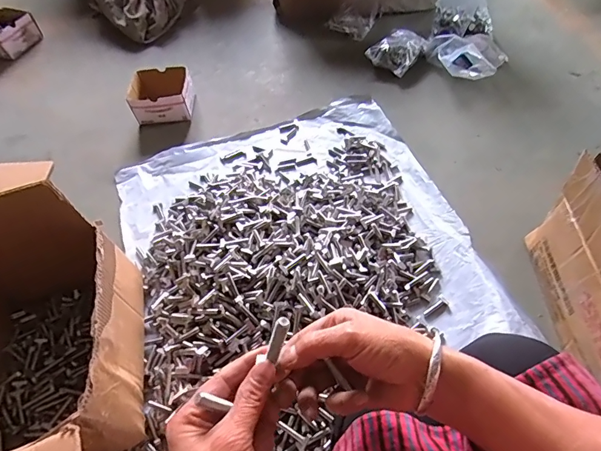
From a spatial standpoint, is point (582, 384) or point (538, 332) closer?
point (582, 384)

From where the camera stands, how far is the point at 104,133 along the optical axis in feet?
3.773

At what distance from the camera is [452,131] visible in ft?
3.439

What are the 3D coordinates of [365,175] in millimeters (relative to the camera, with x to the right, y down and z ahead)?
(158, -122, 970)

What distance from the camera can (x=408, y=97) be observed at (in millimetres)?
1143

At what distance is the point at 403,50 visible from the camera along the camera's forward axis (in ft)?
3.855

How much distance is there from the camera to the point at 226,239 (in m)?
0.792

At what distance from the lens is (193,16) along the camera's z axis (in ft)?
5.093

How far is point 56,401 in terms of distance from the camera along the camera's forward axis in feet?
2.271

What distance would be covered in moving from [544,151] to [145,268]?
36.45 inches

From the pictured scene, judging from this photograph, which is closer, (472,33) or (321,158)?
(321,158)

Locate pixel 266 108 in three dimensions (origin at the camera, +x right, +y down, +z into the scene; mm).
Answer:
(-95, -339, 1168)

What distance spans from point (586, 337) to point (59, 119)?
137.6 cm

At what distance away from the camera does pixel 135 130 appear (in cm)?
114.1

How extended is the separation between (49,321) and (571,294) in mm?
926

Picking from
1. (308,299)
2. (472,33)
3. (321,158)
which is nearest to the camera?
(308,299)

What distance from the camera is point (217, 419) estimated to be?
0.924ft

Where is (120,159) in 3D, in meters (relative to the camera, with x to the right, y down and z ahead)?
(-0.465, -0.172, 1.076)

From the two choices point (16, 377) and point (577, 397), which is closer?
point (577, 397)

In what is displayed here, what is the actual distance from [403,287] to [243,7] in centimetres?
128.4

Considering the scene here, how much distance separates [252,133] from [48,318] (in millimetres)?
633

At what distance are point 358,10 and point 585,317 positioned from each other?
3.862 ft

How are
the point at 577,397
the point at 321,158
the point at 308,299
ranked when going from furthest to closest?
1. the point at 321,158
2. the point at 308,299
3. the point at 577,397
